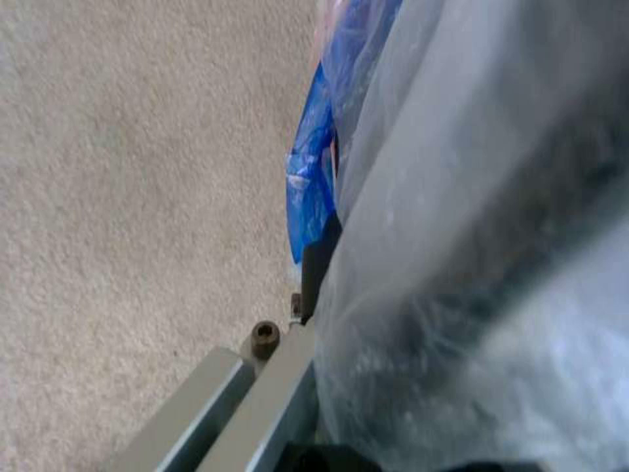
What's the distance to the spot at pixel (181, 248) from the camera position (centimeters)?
32.1 cm
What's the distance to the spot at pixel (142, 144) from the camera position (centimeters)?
28.4 cm
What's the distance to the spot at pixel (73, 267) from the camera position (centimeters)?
27.9 cm
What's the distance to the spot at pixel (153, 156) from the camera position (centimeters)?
29.0 cm
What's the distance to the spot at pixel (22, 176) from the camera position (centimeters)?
25.2 cm
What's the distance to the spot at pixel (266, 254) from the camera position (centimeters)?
36.4 cm
